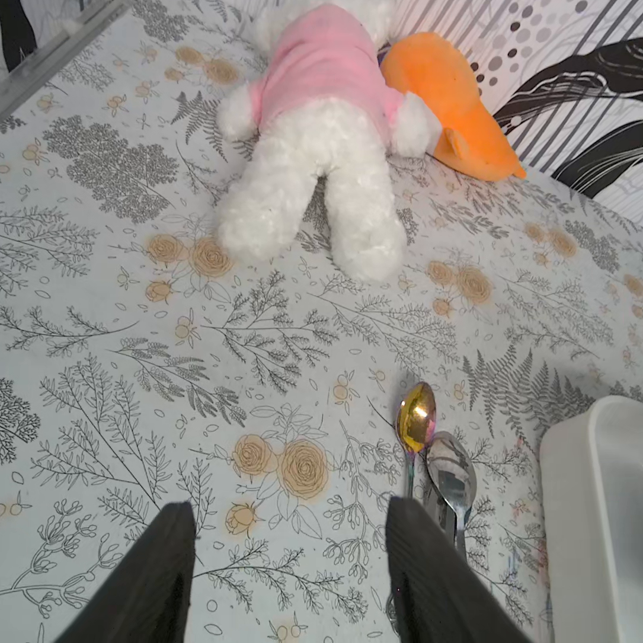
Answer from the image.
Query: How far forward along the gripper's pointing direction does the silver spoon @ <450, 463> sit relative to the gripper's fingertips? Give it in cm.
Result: approx. 16.3 cm
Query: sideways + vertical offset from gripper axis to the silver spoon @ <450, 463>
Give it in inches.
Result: right by 5.1 in; down by 6.7 in
